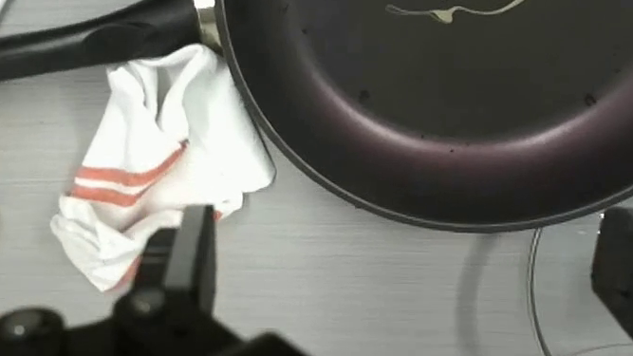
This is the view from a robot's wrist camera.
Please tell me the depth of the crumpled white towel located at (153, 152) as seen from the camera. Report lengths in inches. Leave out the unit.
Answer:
16.8
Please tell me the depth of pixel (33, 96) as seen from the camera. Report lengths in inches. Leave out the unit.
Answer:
19.2
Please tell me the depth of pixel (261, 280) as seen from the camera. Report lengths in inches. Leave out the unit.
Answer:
21.8
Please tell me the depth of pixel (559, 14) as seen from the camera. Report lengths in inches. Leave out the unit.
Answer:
17.4
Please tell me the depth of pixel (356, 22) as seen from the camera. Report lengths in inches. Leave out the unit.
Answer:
17.7
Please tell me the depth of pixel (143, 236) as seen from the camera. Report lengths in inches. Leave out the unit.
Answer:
19.2
